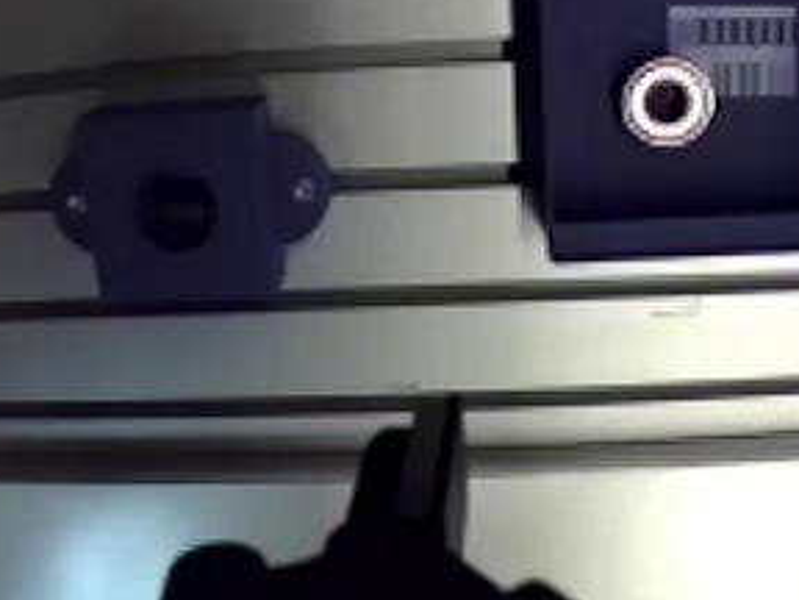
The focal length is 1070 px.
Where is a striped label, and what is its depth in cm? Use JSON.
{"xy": [736, 40], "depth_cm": 39.8}
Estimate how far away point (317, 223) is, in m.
0.416
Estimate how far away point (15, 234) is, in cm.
42.0
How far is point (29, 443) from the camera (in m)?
0.459
